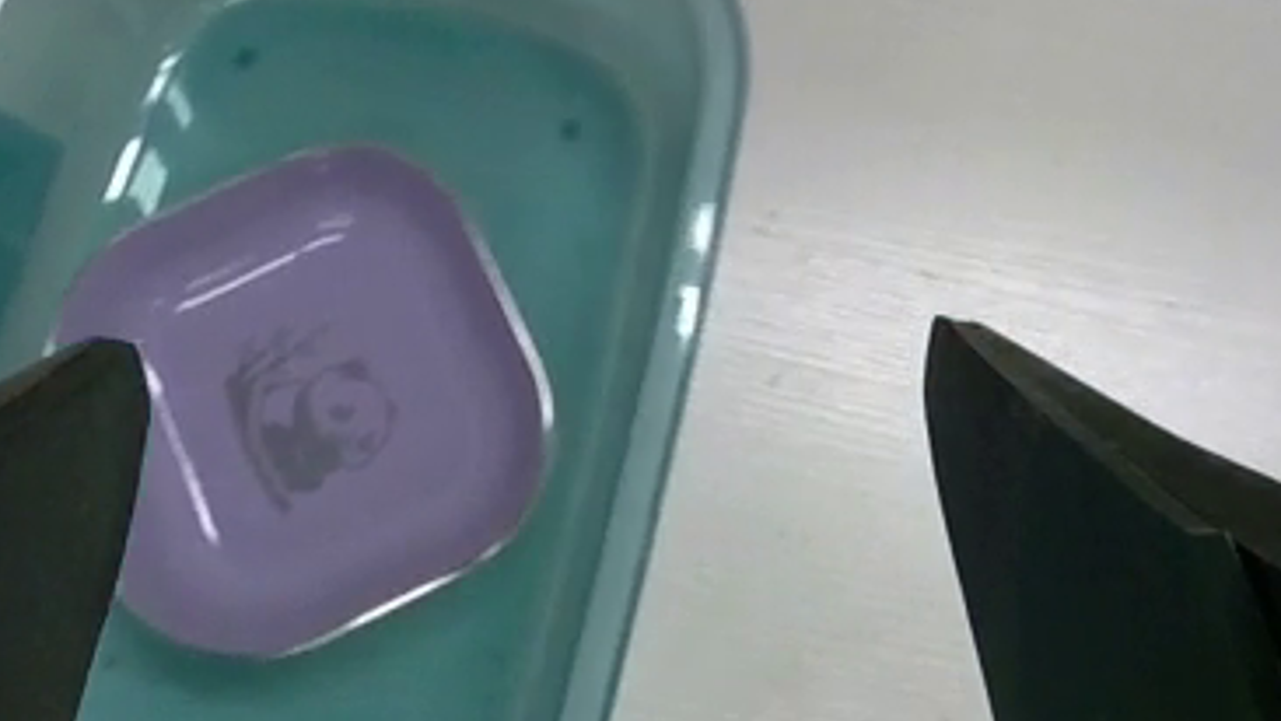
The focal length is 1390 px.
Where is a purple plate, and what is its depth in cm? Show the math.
Pixel: (351, 400)
Endpoints: (203, 196), (388, 608)
Span in pixels = sqrt((388 - 203)**2 + (608 - 196)**2) = 452 px
Physical span ~ 14.3 cm
Depth = focal length * physical span / span in pixels = 1390 * 14.3 / 452 = 44.0 cm
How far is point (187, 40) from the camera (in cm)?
52.2
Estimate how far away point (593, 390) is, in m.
0.475
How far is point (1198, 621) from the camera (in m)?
0.083
